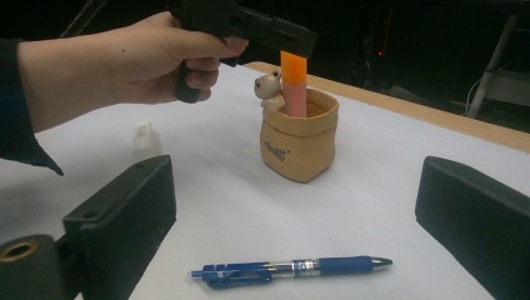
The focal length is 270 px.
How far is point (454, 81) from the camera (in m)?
1.50
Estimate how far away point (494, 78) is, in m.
1.33
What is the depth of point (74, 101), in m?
0.23
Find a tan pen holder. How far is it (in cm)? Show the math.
Pixel: (296, 139)
Opposite edges: (261, 131), (334, 138)
Size in pixels = sqrt((334 - 261)^2 + (138 - 131)^2) = 73 px
True size ≈ 7.4 cm
Distance = focal length * true size / size in pixels = 270 * 7.4 / 73 = 27.4 cm
